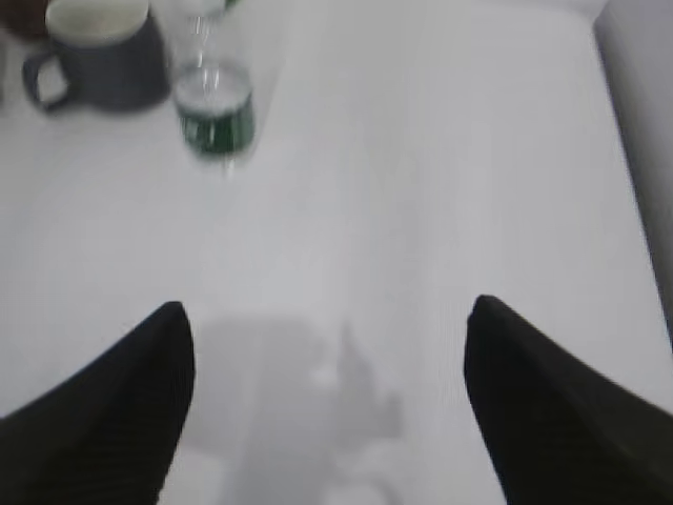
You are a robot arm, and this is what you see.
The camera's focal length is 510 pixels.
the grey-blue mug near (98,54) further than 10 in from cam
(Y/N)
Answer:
Y
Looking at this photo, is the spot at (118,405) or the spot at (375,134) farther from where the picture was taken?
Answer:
That's the spot at (375,134).
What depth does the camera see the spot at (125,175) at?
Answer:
15.8 in, roughly.
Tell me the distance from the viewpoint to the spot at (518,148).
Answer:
About 17.4 in from the camera.
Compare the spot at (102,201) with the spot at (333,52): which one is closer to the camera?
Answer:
The spot at (102,201) is nearer the lens.
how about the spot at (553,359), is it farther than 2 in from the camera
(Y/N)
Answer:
Y
